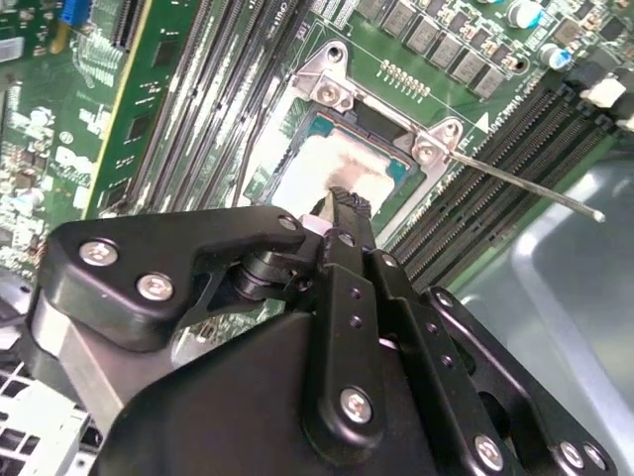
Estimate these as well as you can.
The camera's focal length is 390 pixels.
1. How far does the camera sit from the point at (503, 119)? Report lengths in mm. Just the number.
158
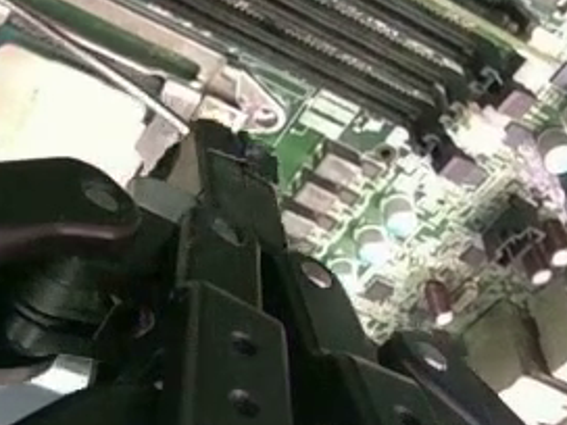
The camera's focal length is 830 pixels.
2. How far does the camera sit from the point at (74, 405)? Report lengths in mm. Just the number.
80
